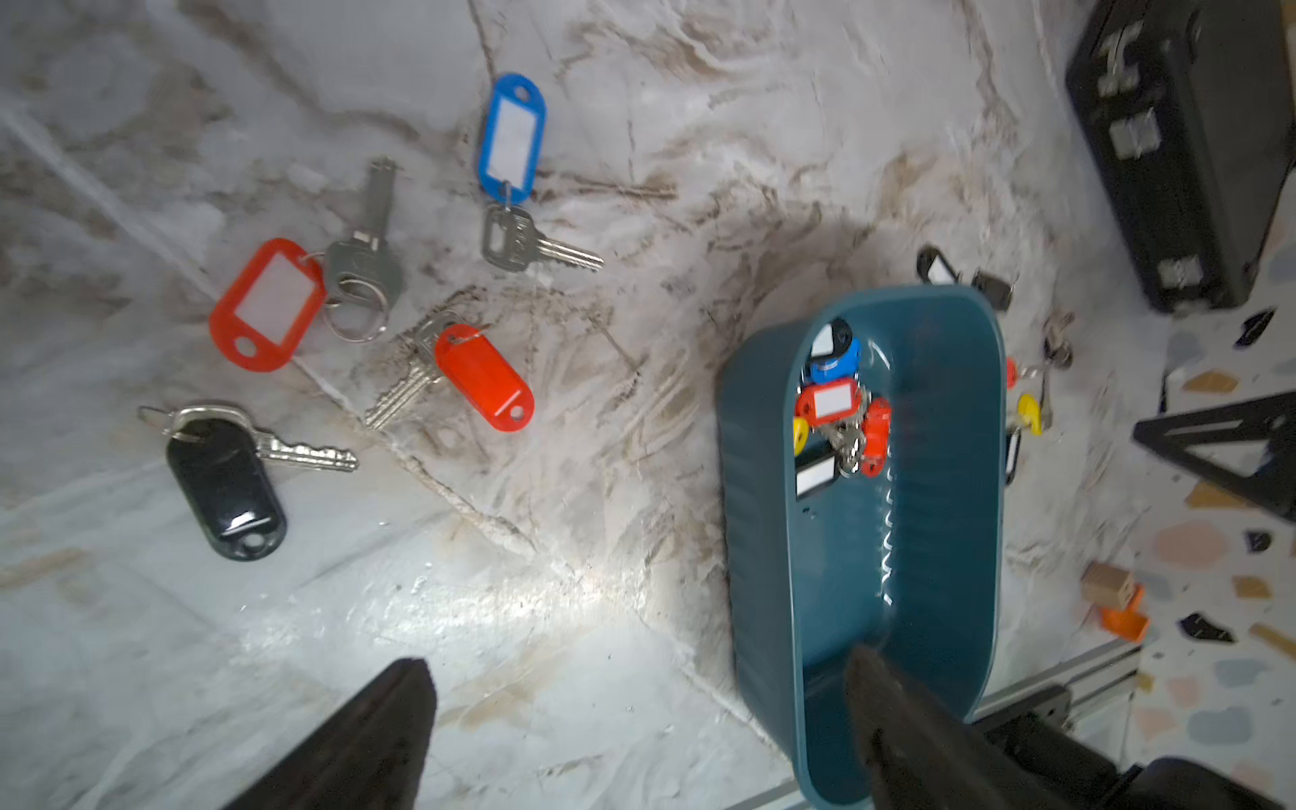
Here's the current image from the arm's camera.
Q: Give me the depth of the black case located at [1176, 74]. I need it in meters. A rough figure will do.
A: Approximately 0.33 m.
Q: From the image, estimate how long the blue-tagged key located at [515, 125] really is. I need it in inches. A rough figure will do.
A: I'd put the blue-tagged key located at [515, 125] at 2 in.
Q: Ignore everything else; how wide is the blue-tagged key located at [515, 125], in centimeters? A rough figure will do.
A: It measures about 2 cm.
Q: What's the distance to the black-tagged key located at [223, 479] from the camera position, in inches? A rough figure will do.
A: About 6 in.
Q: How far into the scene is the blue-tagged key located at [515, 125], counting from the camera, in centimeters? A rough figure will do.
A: I'd say 18 cm.
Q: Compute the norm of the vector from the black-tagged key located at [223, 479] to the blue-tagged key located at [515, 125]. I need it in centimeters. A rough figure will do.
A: They're about 16 cm apart.
